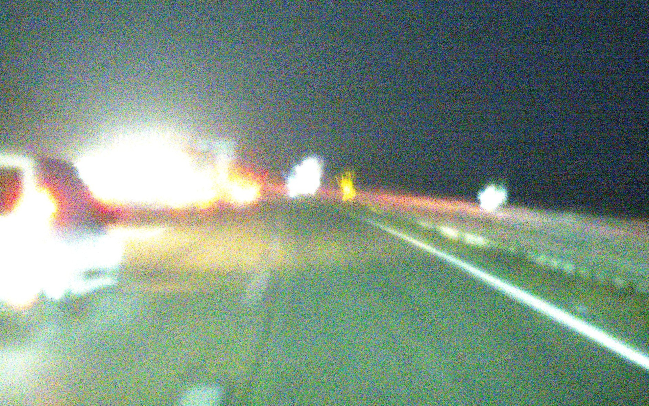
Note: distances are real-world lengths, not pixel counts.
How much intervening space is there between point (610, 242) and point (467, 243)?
13.5 metres

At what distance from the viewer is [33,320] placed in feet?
32.3

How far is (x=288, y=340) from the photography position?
36.0 feet

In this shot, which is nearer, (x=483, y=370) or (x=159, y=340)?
(x=483, y=370)

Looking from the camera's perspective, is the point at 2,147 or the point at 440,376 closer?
the point at 440,376

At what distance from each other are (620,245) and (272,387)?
7521 millimetres

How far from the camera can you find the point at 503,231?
80.3 ft

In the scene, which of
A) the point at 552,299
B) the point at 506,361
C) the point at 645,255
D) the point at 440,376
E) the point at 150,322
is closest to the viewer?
the point at 440,376

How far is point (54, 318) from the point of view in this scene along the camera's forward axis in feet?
32.7

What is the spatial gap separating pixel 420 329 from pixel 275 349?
7.29 feet

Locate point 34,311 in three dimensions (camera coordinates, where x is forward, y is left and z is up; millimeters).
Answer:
(10075, 2502, -971)

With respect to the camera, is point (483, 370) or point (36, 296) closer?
point (483, 370)

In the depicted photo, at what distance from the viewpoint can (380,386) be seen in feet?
28.2

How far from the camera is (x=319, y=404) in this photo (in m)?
7.82

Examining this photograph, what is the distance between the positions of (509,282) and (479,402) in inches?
394

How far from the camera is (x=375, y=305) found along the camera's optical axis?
1429 centimetres

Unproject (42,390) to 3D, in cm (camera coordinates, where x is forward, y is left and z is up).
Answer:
(839, 203, -138)

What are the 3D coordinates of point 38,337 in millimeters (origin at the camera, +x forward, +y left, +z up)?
(10275, 2522, -1221)

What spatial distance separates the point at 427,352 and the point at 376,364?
681 mm

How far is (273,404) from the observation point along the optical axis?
307 inches

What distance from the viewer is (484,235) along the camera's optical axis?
27.3 m

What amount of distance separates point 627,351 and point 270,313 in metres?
4.16

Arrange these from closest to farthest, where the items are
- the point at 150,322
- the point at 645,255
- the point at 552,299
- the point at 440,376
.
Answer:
the point at 440,376
the point at 150,322
the point at 645,255
the point at 552,299
